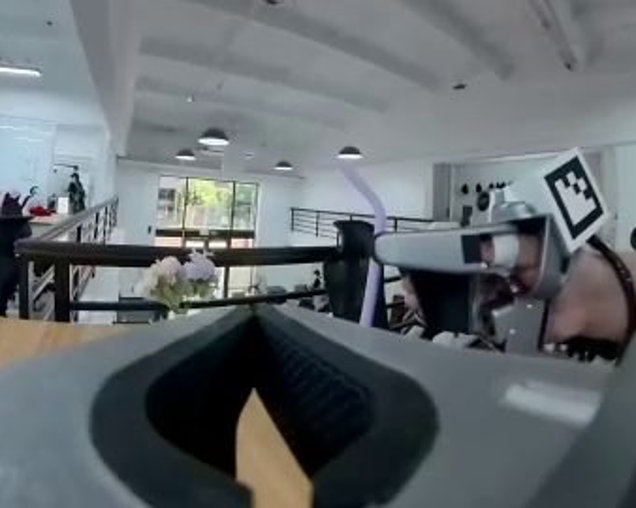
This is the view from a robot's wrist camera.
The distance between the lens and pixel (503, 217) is 0.22 m.
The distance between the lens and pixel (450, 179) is 6.99 m.
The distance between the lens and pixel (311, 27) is 3.26 m.
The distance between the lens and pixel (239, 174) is 6.59 m.
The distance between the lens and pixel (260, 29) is 3.17 m.
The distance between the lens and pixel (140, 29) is 2.69 m.
